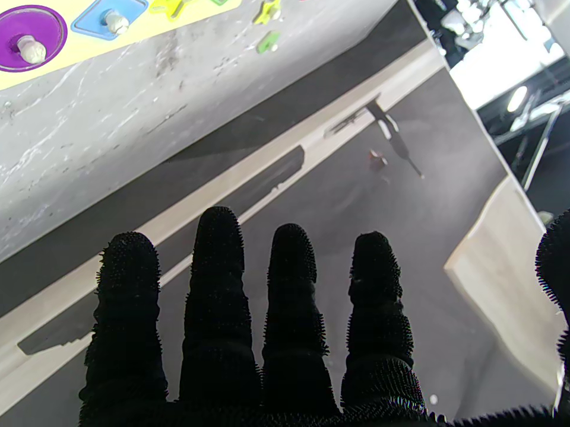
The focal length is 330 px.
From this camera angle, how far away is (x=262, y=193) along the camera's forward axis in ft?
2.210

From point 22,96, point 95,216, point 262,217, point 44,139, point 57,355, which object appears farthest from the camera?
point 262,217

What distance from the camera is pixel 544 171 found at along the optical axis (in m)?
3.301

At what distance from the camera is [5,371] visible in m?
0.411

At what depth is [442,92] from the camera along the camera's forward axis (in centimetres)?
101.7

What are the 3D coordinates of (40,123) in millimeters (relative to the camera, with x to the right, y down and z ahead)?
(-201, -74, 271)

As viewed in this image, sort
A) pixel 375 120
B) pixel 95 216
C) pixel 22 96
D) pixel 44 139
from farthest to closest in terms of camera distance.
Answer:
pixel 375 120
pixel 95 216
pixel 44 139
pixel 22 96

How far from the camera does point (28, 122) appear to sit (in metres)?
0.258

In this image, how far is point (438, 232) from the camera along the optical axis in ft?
2.840

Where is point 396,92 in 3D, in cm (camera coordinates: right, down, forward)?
(32.3, -34.7, 92.8)

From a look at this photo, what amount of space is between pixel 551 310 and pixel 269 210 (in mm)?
1002

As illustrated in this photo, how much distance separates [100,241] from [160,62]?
31.5cm

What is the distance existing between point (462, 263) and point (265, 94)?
0.682 m

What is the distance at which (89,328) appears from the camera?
472mm

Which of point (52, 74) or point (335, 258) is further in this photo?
point (335, 258)

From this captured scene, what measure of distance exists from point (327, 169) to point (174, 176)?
1.132 feet

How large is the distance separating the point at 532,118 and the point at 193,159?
393.7 cm

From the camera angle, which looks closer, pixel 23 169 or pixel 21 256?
pixel 23 169

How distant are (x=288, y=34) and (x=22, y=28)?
0.385m

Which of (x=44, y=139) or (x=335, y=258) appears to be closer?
(x=44, y=139)

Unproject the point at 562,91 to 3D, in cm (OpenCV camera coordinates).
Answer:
(268.4, -118.5, 304.9)

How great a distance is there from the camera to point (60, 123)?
0.944ft

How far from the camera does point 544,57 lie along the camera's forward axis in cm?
301.7
